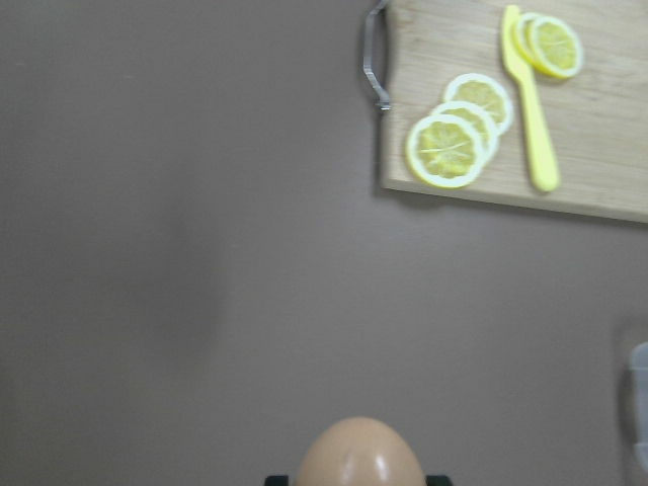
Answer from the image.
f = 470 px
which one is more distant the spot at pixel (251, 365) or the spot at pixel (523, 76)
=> Farther: the spot at pixel (523, 76)
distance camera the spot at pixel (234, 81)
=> I'd estimate 13.8 inches.
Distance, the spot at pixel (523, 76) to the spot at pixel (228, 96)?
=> About 9.4 inches.
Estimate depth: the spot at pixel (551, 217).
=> Close to 14.9 inches.
